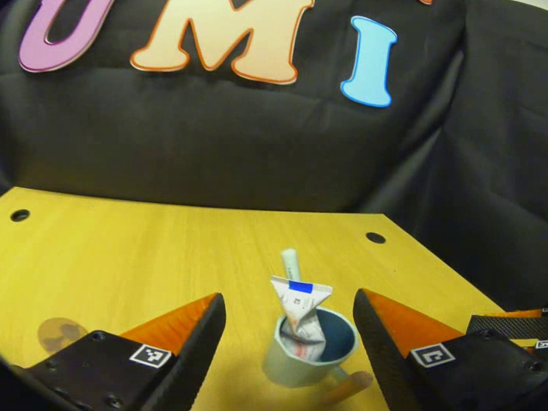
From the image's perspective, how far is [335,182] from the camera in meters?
0.71

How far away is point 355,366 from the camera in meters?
0.27

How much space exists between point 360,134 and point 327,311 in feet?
1.88

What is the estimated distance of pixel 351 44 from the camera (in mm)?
482

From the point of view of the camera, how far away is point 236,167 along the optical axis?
58.2 cm

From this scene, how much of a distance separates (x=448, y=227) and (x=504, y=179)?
0.28 meters

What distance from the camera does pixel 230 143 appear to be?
21.41 inches

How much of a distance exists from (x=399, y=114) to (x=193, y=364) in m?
0.81

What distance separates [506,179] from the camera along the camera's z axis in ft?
1.61

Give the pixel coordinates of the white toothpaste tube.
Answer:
(303,305)

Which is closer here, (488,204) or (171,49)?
(171,49)

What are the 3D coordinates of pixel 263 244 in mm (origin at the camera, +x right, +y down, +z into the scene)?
(-23, 95, 517)

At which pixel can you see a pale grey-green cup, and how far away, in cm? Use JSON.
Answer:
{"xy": [292, 367], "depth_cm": 18.2}

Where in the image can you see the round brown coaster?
[60, 333]

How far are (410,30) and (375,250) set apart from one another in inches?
29.75

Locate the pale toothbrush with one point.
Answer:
(290,265)

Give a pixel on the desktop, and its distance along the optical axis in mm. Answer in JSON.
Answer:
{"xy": [145, 249], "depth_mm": 411}

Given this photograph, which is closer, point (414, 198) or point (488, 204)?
point (488, 204)

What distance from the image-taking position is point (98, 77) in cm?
35.1

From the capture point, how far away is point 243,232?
0.55 m

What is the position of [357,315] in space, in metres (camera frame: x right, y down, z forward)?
(0.050, 0.078, 0.134)
